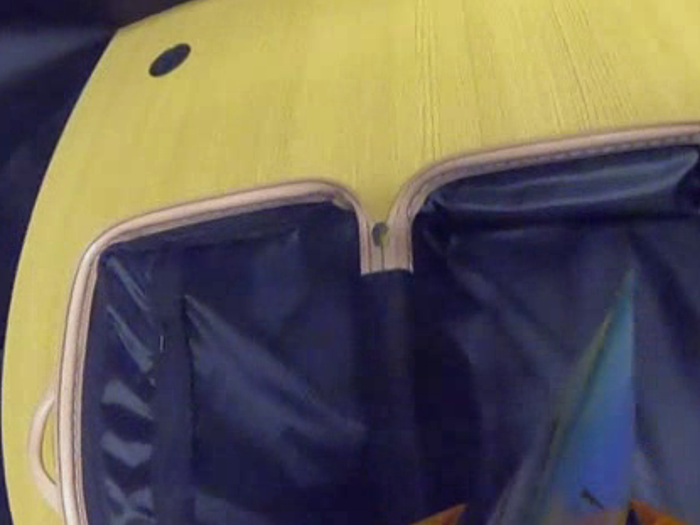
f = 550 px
- The open suitcase at pixel (483, 357): less than 66 cm from camera? (Y/N)
- Y.
- What's the z-distance of the surface at (498, 5) from the camera (cm)?
- 41.9 cm.
- Identify the one closer to the camera: the surface at (183, 19) or the surface at (651, 493).
- The surface at (651, 493).
- delta depth the surface at (147, 9) vs the surface at (236, 220) (cm)?
- 27.6 cm.
- Tell me the distance between the camera and the surface at (96, 392). Report lengths in cm.
- 28.4 cm.
- What's the depth of the surface at (326, 196) in this frame (cm)?
- 29.4 cm.
